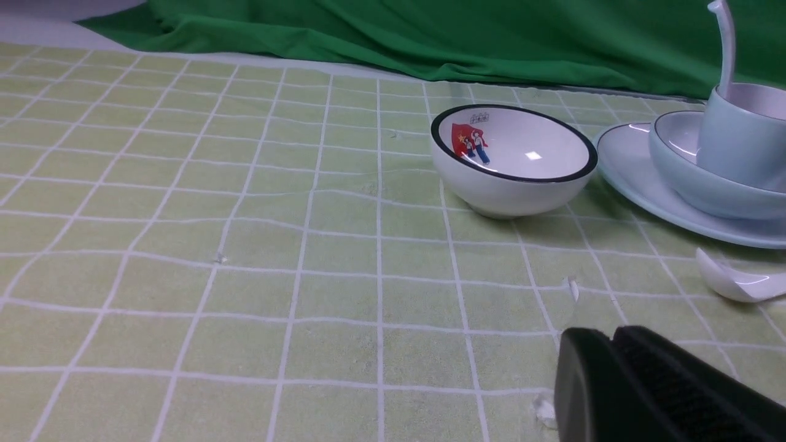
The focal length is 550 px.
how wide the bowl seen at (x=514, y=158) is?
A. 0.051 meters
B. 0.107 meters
B.
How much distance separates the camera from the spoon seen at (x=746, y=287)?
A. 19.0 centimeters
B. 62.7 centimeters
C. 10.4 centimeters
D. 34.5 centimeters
D.
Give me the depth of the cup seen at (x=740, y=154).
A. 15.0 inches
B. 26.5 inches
A.
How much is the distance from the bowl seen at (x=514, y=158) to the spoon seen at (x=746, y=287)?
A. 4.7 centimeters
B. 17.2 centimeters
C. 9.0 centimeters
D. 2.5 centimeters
B.
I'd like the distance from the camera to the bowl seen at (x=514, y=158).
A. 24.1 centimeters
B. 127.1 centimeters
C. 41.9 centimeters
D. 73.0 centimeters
C.
